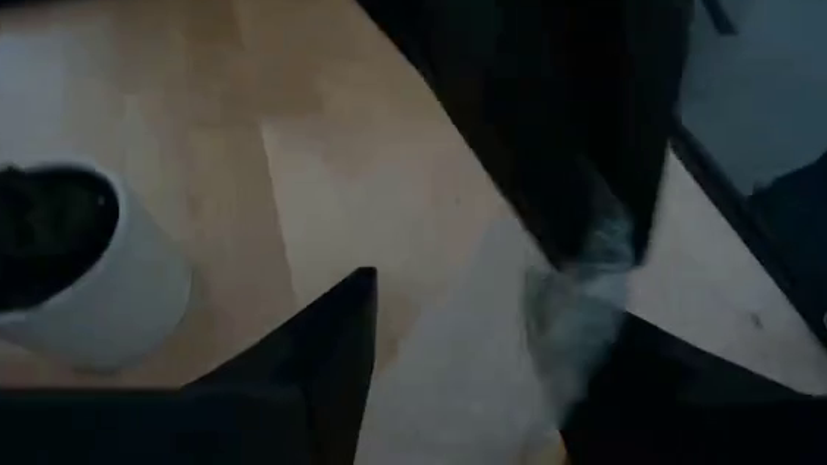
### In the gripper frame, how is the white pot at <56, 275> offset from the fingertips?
0.139 m to the left / 0.029 m down / 0.058 m forward.

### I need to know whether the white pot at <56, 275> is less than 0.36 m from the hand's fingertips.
Yes.

